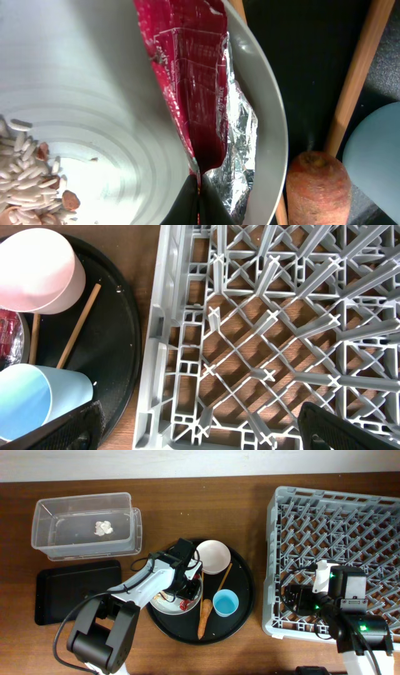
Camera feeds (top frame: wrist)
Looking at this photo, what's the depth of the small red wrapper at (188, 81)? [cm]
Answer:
Depth: 7.4 cm.
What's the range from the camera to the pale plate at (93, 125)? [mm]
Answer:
Around 81 mm.
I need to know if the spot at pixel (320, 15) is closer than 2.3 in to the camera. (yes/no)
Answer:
no
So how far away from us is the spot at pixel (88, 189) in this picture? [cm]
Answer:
9.0 cm.
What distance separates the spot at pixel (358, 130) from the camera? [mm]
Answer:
Looks like 117 mm.
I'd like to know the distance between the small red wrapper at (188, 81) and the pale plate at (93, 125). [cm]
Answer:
About 4.2 cm.
